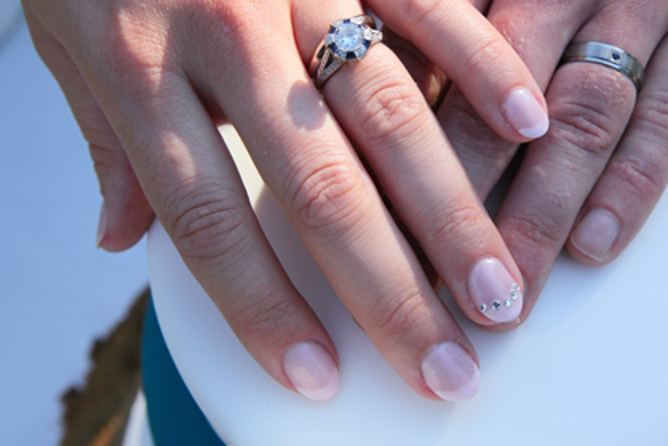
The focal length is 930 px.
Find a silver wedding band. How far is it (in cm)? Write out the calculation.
Pixel: (604, 58)
Opposite edges: (566, 47), (643, 71)
Apparent size = sqrt((643 - 566)**2 + (71 - 47)**2) = 81 px
True size ~ 2.1 cm
Distance = focal length * true size / apparent size = 930 * 2.1 / 81 = 24.1 cm
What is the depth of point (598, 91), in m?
0.24
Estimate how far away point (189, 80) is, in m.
0.23
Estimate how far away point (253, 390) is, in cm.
22.0
